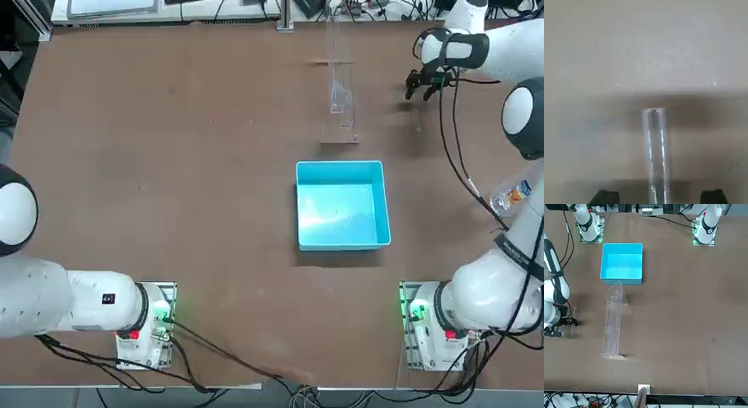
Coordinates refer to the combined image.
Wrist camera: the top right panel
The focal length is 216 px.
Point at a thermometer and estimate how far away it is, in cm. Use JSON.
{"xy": [658, 178], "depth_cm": 18.2}
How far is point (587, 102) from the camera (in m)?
0.174
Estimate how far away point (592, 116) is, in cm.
17.5
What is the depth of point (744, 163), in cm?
17.9
